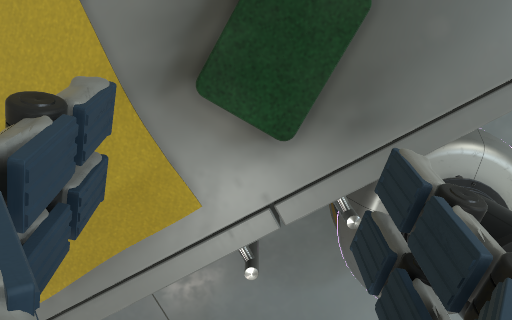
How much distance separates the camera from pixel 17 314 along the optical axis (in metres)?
0.06

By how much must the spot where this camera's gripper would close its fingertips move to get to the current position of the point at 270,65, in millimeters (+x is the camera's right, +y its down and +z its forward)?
(12, -62, 83)

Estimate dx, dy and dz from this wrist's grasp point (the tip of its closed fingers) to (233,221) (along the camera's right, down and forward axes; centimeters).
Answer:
(-1.1, 3.3, 13.4)

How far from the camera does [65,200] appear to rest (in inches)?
5.10

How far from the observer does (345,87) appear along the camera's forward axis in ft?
0.87

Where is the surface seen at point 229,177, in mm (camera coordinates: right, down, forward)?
(-18, 12, 277)

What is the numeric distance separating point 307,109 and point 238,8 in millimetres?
67

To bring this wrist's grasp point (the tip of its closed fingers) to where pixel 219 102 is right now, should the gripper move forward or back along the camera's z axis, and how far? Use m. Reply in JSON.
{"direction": "forward", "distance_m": 0.087}

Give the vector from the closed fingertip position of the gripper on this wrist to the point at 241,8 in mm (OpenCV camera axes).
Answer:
(-4, -92, 78)

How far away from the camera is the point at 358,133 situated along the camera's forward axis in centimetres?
27.1

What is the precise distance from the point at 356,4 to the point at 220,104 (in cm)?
9.2

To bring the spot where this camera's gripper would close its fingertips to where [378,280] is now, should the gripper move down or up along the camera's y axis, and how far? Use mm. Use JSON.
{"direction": "down", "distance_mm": 33}

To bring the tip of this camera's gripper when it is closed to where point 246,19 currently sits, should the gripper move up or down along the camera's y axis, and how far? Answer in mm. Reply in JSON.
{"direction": "up", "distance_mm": 86}

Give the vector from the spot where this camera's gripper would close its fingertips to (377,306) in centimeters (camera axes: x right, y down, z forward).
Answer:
(4.5, 4.0, -0.9)

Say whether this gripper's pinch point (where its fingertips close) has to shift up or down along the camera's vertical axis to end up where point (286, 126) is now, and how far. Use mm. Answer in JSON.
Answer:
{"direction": "up", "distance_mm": 28}

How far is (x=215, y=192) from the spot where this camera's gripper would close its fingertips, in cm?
13.3

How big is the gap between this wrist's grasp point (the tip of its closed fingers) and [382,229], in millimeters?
53

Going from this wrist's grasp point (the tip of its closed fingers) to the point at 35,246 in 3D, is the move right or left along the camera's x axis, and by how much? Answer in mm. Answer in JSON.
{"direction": "left", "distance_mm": 51}

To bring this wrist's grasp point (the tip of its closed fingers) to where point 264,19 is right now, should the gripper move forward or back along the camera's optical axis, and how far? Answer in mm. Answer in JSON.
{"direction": "forward", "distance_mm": 79}

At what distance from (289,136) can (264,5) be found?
73 mm
